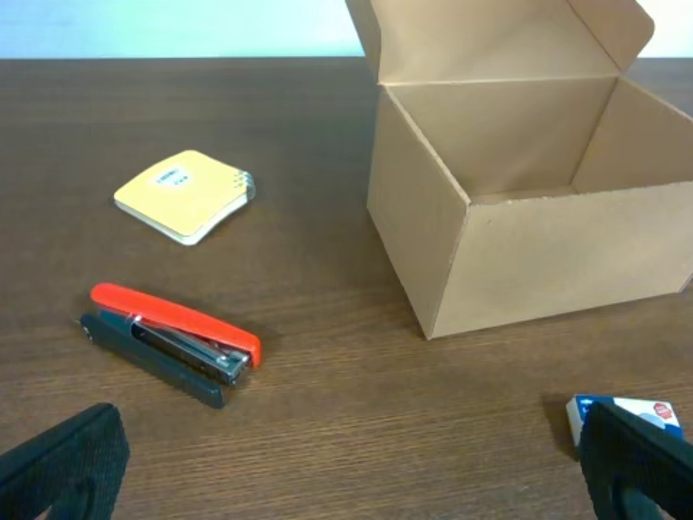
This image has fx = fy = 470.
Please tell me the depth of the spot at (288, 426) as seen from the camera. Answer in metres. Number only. 0.239
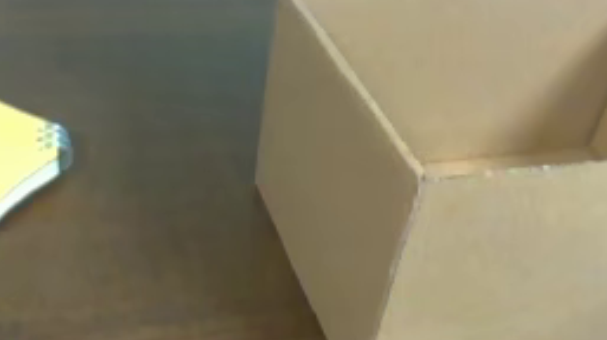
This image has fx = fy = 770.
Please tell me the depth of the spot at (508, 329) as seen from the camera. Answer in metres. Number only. 0.286
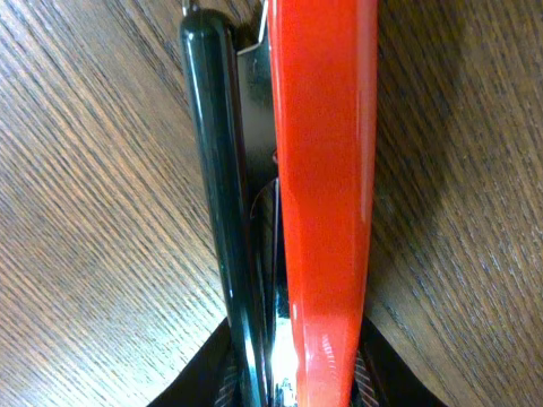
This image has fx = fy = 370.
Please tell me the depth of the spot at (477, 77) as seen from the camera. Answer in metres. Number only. 0.071
